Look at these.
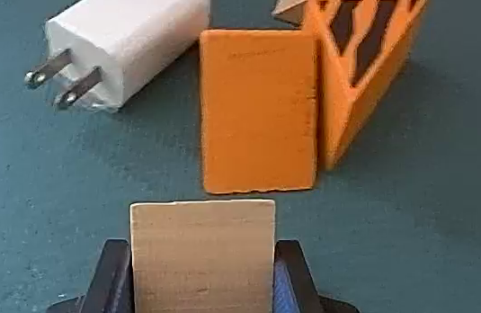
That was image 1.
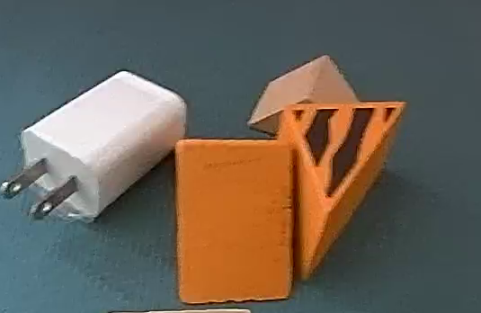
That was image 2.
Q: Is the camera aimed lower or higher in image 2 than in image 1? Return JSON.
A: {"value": "higher"}
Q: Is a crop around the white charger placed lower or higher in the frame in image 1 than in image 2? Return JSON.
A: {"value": "higher"}
